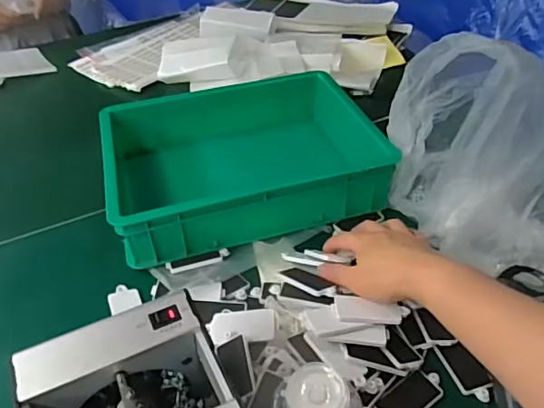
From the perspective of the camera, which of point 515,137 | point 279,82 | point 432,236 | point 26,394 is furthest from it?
point 279,82

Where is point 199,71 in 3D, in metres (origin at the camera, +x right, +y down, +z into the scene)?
(-0.123, -0.226, 0.869)

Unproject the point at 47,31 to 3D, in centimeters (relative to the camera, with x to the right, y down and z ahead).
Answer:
(-51.0, -39.3, 115.6)

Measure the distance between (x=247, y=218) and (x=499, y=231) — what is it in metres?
0.279

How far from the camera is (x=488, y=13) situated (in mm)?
1330

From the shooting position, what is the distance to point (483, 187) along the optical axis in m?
0.529

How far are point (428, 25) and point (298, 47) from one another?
576mm

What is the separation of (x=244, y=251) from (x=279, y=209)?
0.064 meters

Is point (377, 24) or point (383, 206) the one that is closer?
point (383, 206)

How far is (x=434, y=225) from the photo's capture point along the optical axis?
57.0 centimetres

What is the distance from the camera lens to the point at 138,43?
39.74 inches

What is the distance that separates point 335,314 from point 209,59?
0.540 metres

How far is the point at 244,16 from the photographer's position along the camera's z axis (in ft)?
3.223

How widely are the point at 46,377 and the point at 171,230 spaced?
0.245 meters

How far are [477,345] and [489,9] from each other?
1184mm

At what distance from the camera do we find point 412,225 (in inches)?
23.69

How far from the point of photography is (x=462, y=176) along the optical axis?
53.4 cm

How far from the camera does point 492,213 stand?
57.2 centimetres

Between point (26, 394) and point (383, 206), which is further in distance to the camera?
point (383, 206)

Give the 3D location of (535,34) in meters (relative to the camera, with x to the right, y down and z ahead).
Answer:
(0.627, -0.403, 1.220)

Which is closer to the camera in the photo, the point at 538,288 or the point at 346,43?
the point at 538,288

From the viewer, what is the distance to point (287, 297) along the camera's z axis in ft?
1.662

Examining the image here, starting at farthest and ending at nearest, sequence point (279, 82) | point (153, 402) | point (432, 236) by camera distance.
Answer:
point (279, 82) → point (432, 236) → point (153, 402)
